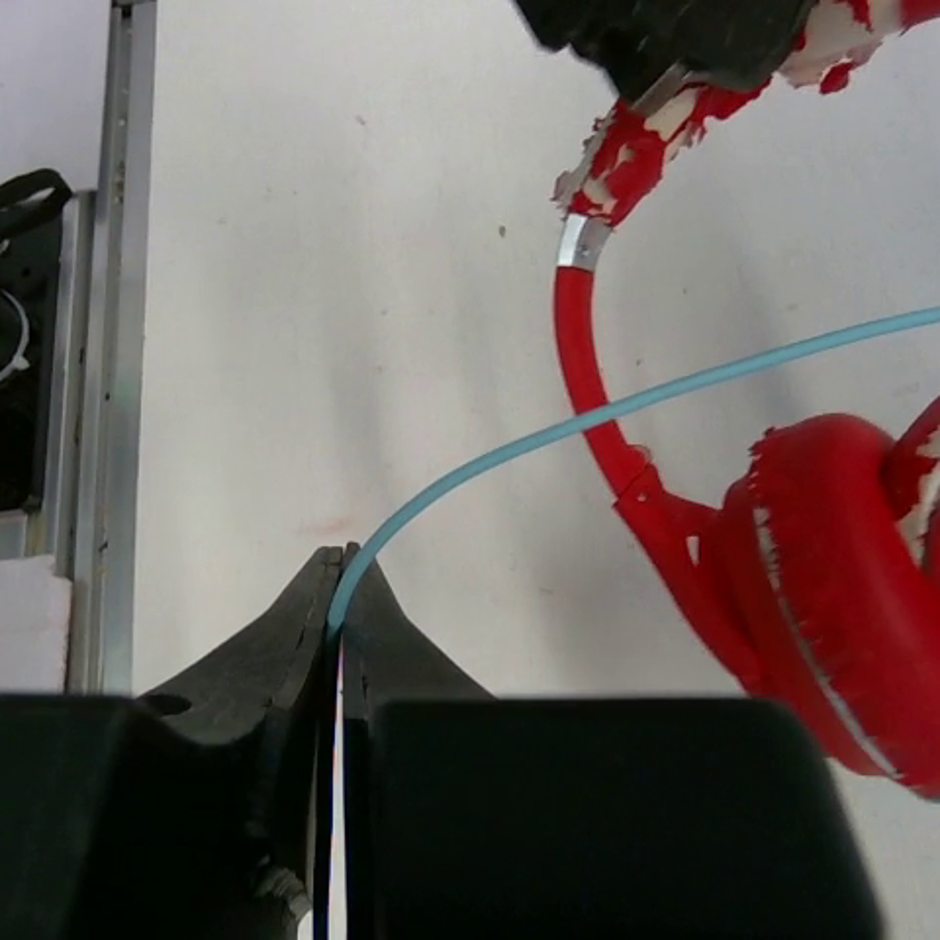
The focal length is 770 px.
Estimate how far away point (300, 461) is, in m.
0.397
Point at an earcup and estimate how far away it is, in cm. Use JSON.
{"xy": [856, 637], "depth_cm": 15.4}
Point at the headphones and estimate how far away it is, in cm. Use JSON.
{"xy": [839, 582], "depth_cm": 15.7}
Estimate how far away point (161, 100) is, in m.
0.495
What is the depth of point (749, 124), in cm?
42.0
